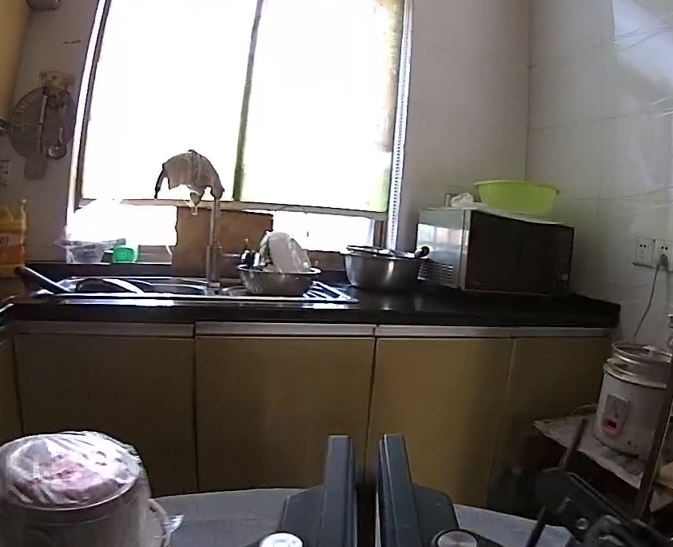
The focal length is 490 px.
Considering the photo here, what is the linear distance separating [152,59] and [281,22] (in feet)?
1.606

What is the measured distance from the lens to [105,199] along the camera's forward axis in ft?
5.041

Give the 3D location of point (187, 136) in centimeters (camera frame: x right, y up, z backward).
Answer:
(-51.4, 48.0, -160.5)

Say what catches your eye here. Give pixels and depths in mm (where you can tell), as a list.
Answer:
- sink (208, 287)
- microwave (495, 255): 1452 mm
- green bowl (517, 193): 1547 mm

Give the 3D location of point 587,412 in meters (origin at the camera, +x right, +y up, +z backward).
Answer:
(0.778, -0.416, -1.335)

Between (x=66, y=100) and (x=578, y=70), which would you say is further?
(x=578, y=70)

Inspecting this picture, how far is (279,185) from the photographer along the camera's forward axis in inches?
67.67

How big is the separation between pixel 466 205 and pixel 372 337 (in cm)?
56.4

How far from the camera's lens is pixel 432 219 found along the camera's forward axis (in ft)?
5.407

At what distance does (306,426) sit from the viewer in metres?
1.137

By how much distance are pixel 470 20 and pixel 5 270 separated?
77.31 inches

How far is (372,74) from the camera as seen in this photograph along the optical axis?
5.858 feet

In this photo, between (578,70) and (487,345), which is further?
(578,70)

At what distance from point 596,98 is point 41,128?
1.917 meters

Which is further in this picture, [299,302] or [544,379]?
[544,379]

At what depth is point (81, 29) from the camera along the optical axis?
1.377 metres

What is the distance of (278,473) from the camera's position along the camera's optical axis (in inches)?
44.42

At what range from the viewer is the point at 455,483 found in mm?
1294
